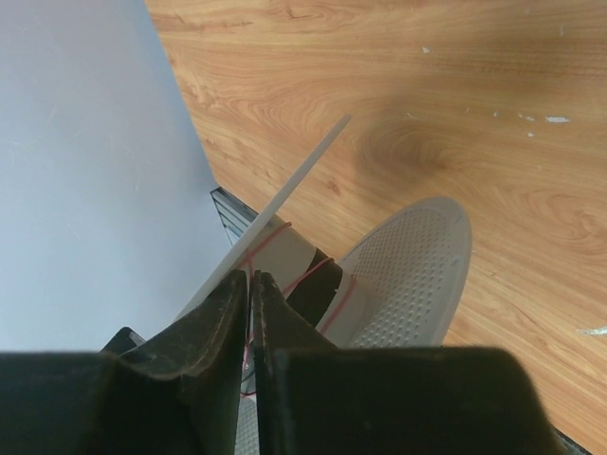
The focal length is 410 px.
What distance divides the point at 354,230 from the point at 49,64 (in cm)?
45.9

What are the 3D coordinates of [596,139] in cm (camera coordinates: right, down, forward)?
(11.3, -3.4, 16.7)

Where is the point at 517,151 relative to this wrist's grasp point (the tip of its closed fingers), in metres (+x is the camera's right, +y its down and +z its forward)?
(0.117, -0.052, 0.047)

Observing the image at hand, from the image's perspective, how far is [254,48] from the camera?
343 millimetres

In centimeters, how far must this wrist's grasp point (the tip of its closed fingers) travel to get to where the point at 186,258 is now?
62.7

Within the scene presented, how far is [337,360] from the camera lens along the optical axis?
0.109ft

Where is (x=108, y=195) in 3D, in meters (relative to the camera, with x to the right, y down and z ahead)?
(-0.307, -0.050, 0.616)

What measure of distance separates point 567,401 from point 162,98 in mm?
591

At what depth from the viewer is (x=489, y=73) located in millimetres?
187

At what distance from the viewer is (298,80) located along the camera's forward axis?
12.32 inches

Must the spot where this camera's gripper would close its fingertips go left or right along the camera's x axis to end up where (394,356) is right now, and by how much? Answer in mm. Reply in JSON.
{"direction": "right", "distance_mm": 26}

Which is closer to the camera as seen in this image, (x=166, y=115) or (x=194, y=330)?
(x=194, y=330)

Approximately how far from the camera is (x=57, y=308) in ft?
2.092

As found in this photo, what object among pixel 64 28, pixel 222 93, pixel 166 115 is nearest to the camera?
pixel 222 93

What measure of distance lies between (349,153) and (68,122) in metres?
0.444

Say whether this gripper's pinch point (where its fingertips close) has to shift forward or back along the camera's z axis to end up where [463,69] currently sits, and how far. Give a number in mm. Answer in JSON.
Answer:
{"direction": "forward", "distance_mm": 48}

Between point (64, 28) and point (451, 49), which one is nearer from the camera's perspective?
point (451, 49)

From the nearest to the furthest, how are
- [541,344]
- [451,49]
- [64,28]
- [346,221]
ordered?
[451,49] → [541,344] → [346,221] → [64,28]

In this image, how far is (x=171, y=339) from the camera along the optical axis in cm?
7.8

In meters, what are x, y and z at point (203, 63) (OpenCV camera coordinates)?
(-0.114, -0.186, 0.452)

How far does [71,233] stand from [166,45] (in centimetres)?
31.9

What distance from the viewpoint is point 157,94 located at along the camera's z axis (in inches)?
23.45

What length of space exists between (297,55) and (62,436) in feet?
0.999

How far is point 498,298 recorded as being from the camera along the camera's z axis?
259mm

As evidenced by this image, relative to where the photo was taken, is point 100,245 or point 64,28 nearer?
point 64,28

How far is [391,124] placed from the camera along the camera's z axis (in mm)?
256

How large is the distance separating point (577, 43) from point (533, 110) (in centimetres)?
3.1
